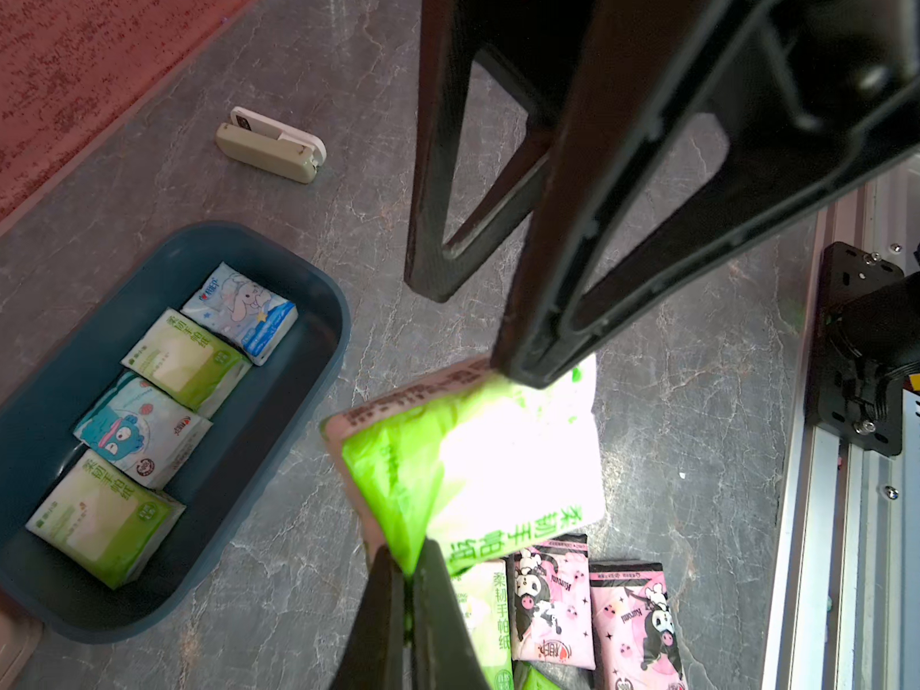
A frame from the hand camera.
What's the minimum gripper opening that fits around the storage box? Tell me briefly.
Best guess: 17 cm.
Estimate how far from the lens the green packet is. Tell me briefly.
9 cm.
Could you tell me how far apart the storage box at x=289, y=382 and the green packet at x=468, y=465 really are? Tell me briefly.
26 cm
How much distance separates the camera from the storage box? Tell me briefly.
Roughly 32 cm from the viewpoint.
